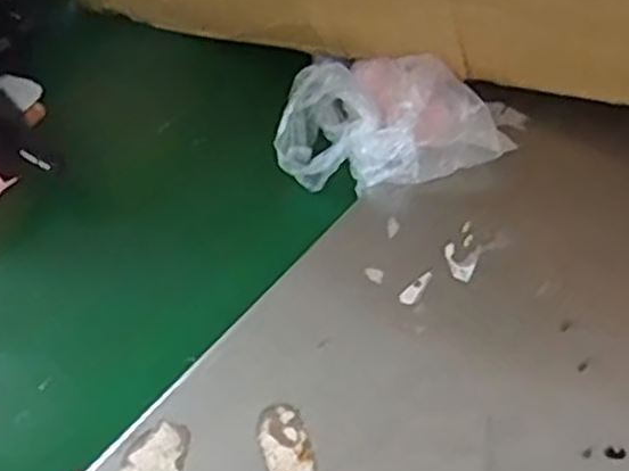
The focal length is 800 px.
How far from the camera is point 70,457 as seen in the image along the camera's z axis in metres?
0.380

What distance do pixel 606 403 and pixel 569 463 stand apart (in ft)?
0.124

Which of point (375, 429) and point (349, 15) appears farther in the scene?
point (349, 15)

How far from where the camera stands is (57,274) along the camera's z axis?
457 mm

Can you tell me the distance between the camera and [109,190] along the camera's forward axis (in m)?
0.490

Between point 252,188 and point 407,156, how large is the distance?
0.332ft

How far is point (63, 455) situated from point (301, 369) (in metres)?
0.120

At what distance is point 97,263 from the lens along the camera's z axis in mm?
463

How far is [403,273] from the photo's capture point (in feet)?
1.398

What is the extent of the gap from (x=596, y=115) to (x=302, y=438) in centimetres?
27.2

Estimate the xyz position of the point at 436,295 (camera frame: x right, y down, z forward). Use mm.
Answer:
(64, 31, 417)

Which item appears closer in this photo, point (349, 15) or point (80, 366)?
point (80, 366)

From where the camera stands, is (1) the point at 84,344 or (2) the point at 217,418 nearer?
(2) the point at 217,418

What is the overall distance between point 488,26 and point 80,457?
30.7 cm

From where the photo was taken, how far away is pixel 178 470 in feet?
1.172

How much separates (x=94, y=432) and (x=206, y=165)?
7.22 inches

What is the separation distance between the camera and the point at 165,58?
549 mm

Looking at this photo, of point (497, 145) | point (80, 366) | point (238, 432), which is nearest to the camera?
point (238, 432)

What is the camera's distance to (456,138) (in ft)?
1.520

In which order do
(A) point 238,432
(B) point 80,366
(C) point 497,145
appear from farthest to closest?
(C) point 497,145 > (B) point 80,366 > (A) point 238,432

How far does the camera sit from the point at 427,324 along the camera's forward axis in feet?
1.332

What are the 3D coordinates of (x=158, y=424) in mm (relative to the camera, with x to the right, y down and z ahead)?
(-72, 87, 369)

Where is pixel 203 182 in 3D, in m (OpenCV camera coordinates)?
(-0.069, -0.033, 0.495)
